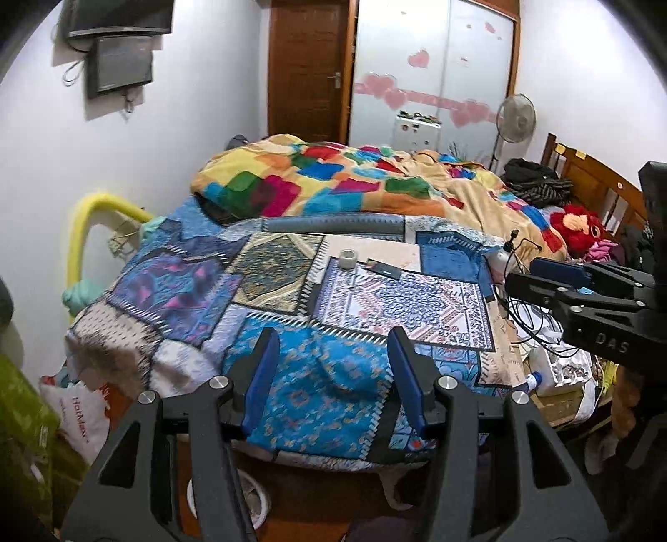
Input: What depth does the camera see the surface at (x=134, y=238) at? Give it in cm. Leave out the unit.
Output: 102
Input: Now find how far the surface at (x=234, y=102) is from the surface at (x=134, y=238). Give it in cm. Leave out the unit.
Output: 155
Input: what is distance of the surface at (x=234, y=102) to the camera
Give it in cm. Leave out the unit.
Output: 181
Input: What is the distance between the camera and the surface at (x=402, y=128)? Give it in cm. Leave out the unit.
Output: 162
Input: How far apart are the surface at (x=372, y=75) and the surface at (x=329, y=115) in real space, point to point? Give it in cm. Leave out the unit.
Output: 85
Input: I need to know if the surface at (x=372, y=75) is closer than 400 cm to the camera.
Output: Yep
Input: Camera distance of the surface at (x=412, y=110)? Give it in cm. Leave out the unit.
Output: 179
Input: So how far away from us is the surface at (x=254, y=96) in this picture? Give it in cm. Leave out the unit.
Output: 216
